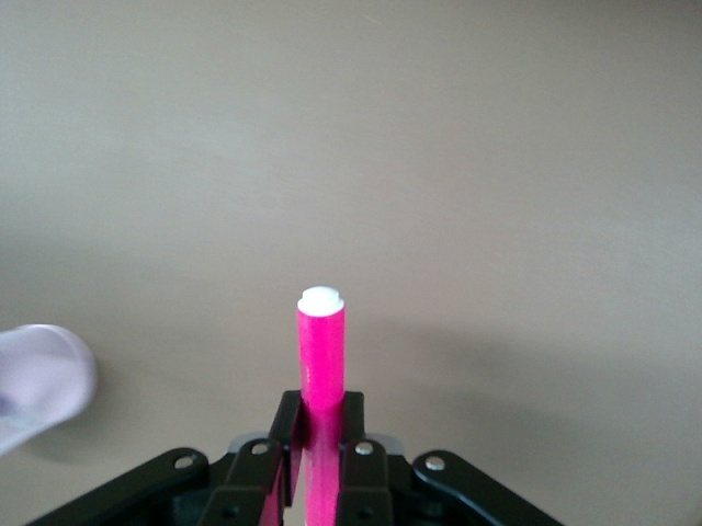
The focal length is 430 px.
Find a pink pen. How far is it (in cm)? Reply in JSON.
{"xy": [320, 307], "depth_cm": 13.3}
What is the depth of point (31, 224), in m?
0.338
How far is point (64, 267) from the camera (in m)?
0.337
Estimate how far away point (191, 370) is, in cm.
33.3
